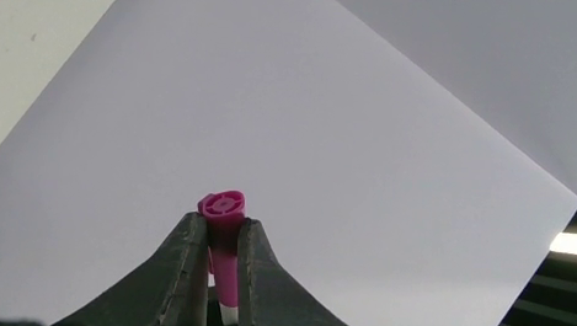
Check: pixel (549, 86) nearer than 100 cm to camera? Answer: Yes.
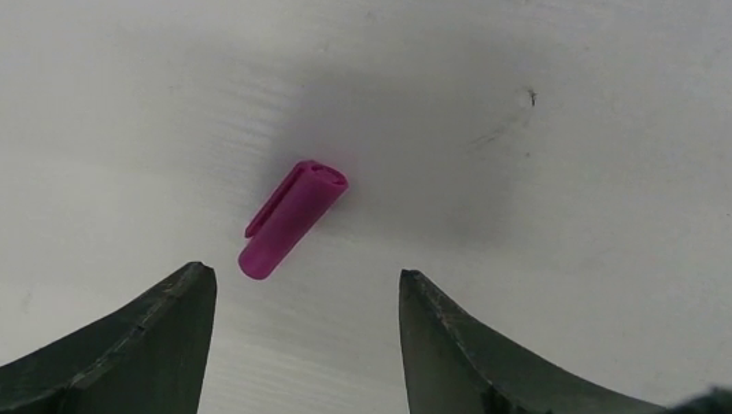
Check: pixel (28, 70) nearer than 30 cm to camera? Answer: Yes.
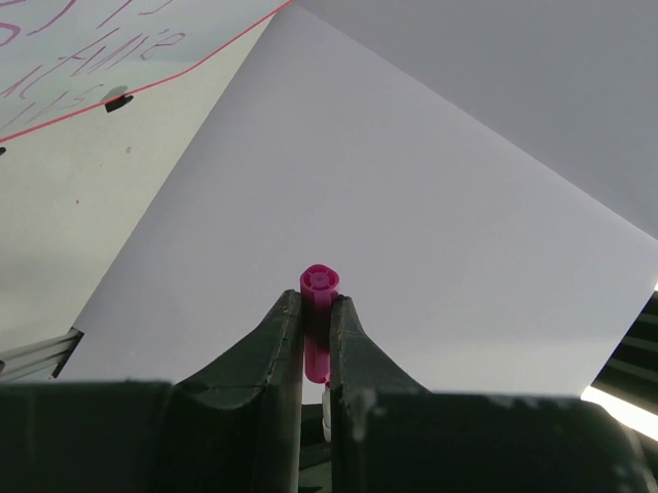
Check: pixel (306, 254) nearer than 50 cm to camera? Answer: No.
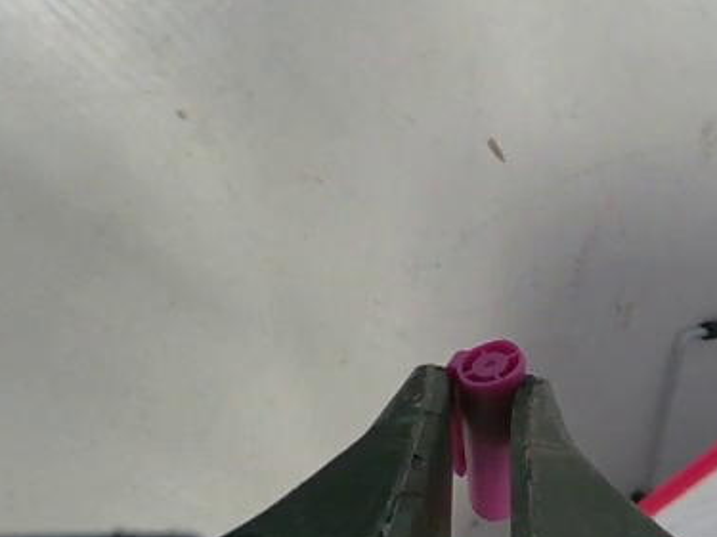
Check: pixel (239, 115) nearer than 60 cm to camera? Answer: Yes.
